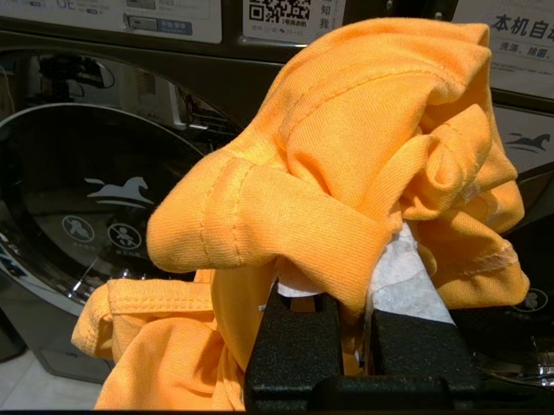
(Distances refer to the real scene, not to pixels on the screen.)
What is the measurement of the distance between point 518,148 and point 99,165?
0.53 metres

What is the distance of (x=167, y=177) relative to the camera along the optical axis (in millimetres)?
552

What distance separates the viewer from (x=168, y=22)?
39.6 centimetres

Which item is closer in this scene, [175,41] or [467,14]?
[467,14]

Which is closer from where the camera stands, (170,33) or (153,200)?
(170,33)

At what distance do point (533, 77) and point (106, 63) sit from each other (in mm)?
446

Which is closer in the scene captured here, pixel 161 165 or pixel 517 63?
pixel 517 63

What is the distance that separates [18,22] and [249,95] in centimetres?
24.4

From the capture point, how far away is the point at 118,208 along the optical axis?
0.60m

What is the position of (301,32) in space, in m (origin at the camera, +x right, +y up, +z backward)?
(0.025, 0.178, -0.393)

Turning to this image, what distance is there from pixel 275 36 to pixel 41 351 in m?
0.90

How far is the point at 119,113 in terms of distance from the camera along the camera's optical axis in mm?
491

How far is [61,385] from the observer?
100.2 centimetres

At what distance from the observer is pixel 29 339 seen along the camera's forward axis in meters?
0.90

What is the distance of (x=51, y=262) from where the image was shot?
70.2 cm

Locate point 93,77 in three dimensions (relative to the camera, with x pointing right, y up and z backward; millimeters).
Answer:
(-209, 149, -458)

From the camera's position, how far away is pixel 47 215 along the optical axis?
0.63 metres
